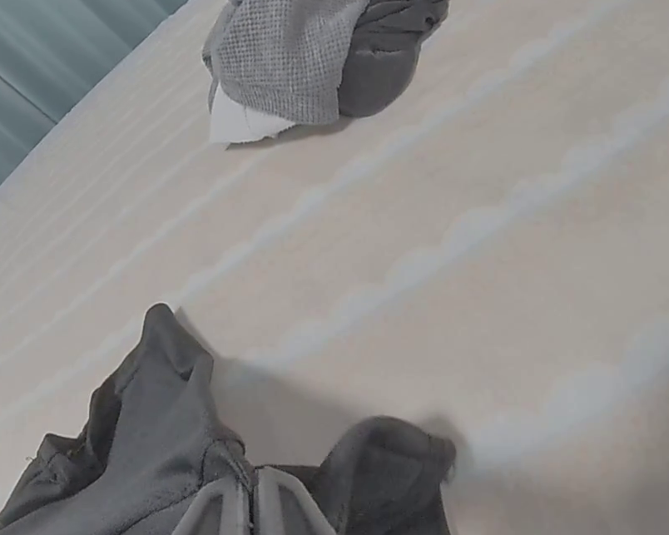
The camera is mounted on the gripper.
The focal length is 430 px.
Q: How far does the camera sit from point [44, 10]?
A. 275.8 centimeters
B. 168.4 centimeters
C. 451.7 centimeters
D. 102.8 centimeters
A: D. 102.8 centimeters
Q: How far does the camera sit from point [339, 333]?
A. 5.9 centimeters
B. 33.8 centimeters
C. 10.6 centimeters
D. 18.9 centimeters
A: D. 18.9 centimeters
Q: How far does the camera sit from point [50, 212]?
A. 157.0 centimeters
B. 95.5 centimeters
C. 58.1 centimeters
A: C. 58.1 centimeters
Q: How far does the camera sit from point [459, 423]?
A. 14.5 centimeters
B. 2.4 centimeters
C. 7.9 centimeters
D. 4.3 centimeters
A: A. 14.5 centimeters
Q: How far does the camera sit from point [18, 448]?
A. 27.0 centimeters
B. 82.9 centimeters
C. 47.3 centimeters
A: A. 27.0 centimeters
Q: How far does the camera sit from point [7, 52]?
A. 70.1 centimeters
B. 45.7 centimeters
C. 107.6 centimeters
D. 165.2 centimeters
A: C. 107.6 centimeters
